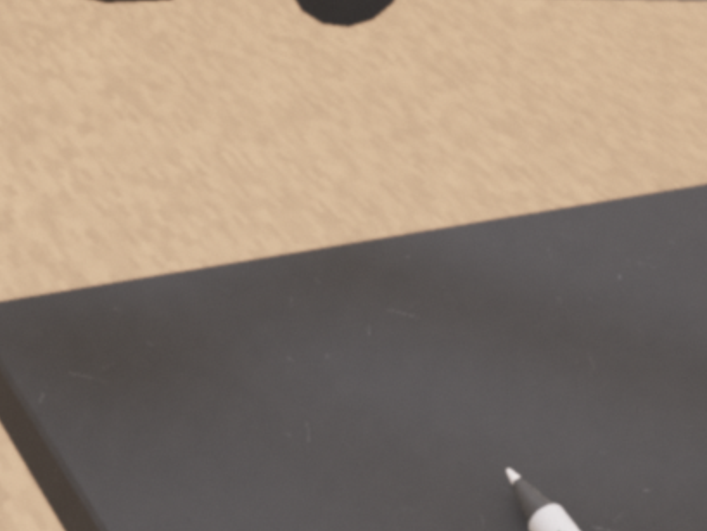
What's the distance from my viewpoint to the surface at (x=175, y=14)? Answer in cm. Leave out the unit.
243

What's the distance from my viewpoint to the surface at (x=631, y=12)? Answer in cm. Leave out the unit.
285

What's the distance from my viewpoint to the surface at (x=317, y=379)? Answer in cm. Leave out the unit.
70

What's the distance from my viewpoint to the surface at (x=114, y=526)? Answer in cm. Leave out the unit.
59

